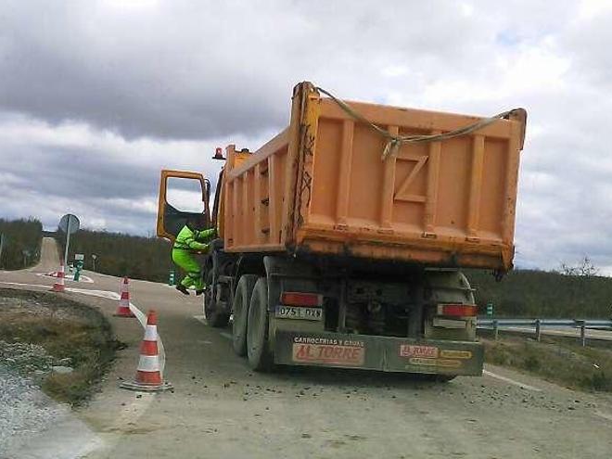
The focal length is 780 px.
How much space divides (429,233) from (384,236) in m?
0.52

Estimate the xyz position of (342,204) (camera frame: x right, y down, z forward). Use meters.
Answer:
(0.39, -0.27, 8.26)

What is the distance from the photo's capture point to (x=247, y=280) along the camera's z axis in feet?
35.3

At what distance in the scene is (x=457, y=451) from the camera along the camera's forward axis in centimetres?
614

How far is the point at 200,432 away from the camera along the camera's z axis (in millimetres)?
6261

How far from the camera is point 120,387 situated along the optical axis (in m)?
7.97

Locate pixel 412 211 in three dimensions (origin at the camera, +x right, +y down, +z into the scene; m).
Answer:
(1.15, -0.19, 8.50)

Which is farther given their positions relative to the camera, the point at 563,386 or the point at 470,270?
the point at 563,386

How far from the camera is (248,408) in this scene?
7.39 m

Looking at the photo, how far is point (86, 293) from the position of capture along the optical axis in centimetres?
2084

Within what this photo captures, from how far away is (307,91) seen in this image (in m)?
8.06

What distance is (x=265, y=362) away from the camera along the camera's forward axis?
30.7ft

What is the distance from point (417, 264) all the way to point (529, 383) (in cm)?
322

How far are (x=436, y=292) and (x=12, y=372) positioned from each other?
4984 mm

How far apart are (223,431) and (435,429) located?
75.7 inches

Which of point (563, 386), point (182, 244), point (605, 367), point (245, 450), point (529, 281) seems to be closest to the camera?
point (245, 450)

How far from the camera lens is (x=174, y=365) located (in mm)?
9625

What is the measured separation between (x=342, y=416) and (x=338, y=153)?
2.76 meters

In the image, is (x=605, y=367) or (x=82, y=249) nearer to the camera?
(x=605, y=367)

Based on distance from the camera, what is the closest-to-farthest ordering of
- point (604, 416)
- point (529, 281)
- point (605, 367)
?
point (604, 416) → point (605, 367) → point (529, 281)

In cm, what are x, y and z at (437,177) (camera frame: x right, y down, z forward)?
(143, -57, 857)

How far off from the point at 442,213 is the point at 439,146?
0.74 metres

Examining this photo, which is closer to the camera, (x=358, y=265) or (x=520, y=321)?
(x=358, y=265)
